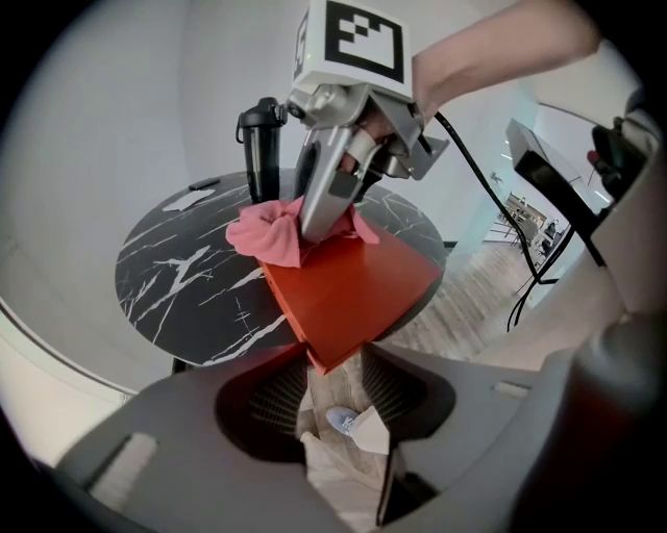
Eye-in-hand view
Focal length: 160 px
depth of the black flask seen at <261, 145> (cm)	24.7
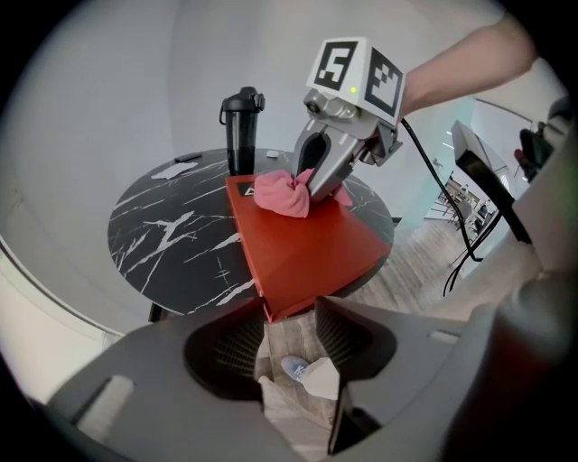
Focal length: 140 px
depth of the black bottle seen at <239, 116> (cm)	24.0
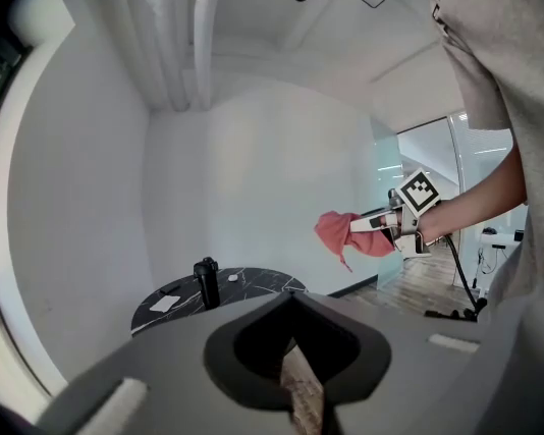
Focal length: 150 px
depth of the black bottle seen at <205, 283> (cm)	56.8
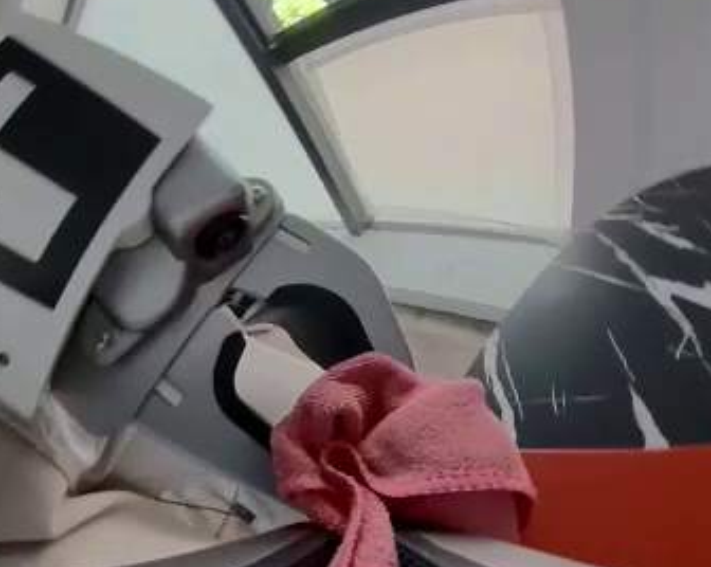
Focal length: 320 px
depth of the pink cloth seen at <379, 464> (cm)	9.5
